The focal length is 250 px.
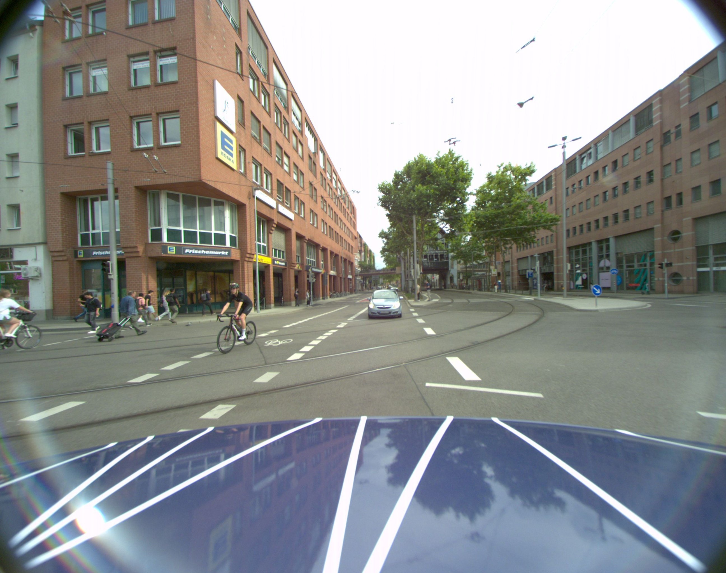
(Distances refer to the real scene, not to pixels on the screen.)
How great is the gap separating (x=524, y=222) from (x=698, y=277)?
1483cm

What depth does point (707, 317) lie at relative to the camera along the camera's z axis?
10.5m

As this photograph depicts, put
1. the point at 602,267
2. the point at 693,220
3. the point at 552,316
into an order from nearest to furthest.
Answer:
the point at 552,316, the point at 693,220, the point at 602,267

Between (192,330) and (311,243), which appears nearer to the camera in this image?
(192,330)

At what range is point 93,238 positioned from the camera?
15.0m

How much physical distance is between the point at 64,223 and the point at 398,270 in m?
62.6

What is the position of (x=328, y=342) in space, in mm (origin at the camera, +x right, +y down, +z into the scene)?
(-1115, 1636, 7918)

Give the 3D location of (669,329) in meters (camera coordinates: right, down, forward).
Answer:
(9.91, 1.32, 8.29)

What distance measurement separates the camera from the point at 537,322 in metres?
11.0

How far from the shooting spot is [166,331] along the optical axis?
11.7 m

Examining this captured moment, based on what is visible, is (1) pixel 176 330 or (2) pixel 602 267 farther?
(2) pixel 602 267

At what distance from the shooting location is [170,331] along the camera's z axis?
37.4ft

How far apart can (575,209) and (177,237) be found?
48.6 meters

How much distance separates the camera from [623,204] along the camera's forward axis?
29.4 meters

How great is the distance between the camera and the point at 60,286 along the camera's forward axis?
14751 mm

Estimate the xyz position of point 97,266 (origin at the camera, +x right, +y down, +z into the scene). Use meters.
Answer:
(-15.74, -1.37, 15.02)

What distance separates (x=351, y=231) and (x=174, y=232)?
43.6 meters

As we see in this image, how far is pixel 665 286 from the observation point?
2519cm

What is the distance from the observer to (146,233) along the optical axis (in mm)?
14372

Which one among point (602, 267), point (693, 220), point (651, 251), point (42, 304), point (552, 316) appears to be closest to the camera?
point (552, 316)

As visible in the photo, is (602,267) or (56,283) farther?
(602,267)

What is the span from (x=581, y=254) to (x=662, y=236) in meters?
11.5

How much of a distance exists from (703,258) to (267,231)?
37582mm
